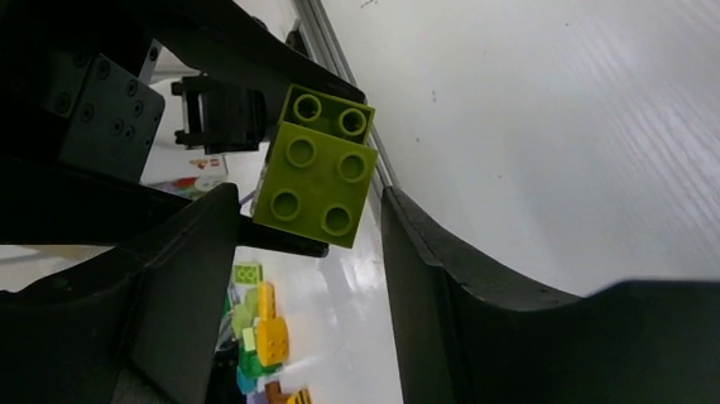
<question>What's the spacing between the jaw tips and the green brick at x=311, y=197 in cm? Return JSON.</question>
<answer>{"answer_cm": 0.2}</answer>
